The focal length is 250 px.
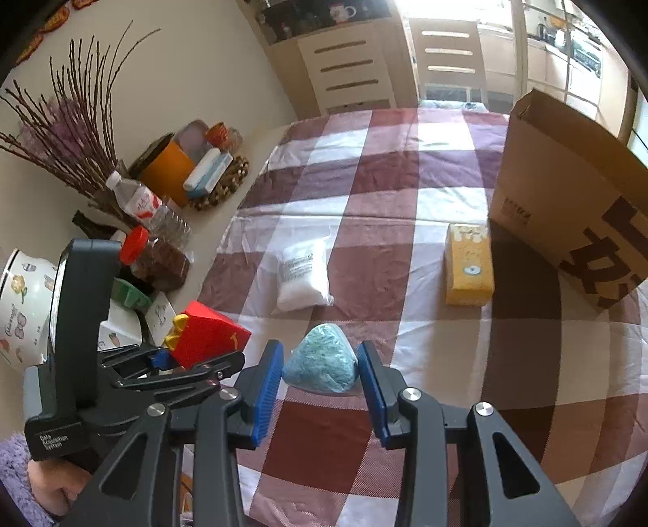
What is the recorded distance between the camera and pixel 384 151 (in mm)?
400

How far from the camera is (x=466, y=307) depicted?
24.6cm

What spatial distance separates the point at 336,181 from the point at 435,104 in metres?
1.035

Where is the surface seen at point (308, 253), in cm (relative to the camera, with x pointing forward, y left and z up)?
(31.2, 1.2, 3.4)

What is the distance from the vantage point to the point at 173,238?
1.452ft

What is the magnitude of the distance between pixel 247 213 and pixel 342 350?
389mm

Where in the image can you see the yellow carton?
(468, 270)

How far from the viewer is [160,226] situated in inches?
16.07

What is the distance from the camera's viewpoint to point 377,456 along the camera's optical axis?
0.681 feet

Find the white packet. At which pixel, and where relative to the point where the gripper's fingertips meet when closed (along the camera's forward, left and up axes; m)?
(302, 280), offset (0.160, 0.020, 0.036)

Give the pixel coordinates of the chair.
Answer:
(450, 57)

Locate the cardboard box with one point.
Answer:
(567,191)

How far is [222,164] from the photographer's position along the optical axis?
0.511 metres

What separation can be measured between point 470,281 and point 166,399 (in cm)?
26.3

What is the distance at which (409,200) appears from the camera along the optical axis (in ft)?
1.098

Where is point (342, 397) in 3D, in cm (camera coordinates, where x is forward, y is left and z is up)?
(25.0, -2.6, -12.8)

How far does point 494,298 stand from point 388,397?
0.790 ft

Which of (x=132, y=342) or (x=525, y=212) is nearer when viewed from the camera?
(x=525, y=212)

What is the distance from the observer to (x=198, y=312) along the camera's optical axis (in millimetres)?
172

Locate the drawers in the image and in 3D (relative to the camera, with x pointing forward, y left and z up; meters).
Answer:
(348,69), at (0.815, -0.136, 0.946)

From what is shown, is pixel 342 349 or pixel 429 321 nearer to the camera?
pixel 342 349

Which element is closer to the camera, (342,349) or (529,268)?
(342,349)
